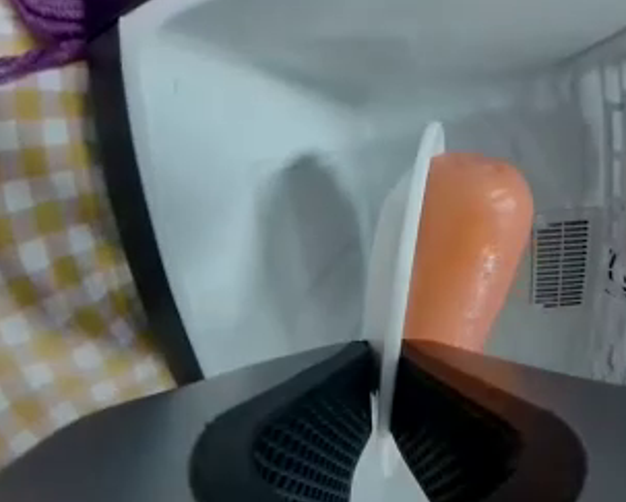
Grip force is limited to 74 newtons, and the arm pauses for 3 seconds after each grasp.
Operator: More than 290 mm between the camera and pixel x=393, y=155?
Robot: no
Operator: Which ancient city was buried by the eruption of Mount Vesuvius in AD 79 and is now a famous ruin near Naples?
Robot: The city was Pompeii.
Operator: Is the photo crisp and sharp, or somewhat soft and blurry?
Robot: Somewhat soft and blurry
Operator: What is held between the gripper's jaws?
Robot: A thin white object
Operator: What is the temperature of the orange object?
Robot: The photo can't show how warm or cold the orange object is.
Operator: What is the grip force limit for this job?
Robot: 74 newtons
